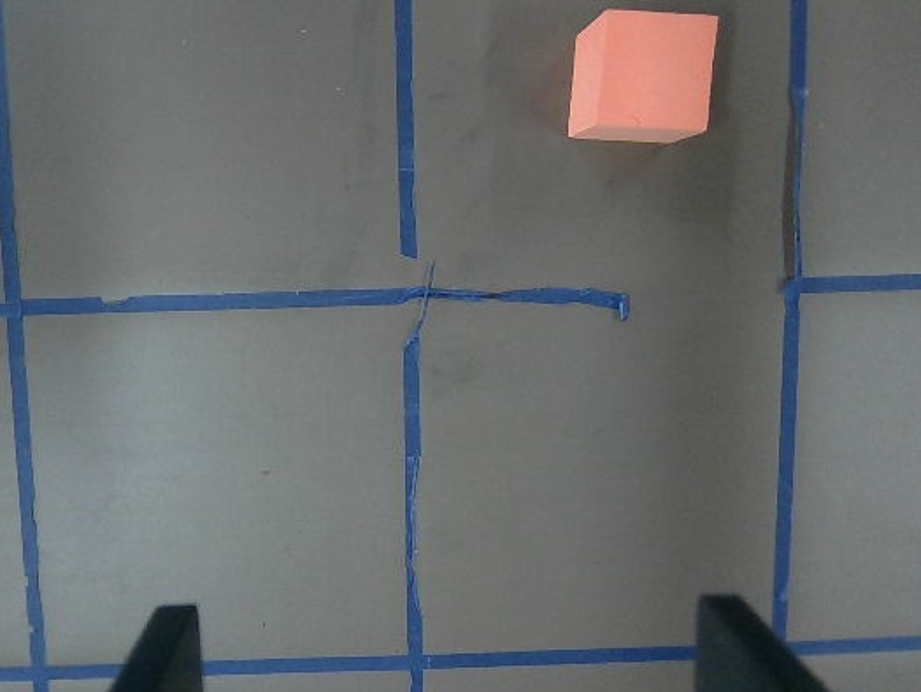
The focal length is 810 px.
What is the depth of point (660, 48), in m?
0.427
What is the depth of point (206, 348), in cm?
50.6
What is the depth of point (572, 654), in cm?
53.0
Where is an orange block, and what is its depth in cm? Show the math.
Location: (642, 64)
Opposite edges: (574, 72), (709, 80)
Apparent size = √((709 - 574)² + (80 - 72)²) = 135 px
Actual size ≈ 7.4 cm
Distance from the camera = focal length · actual size / apparent size = 810 · 7.4 / 135 = 44.4 cm
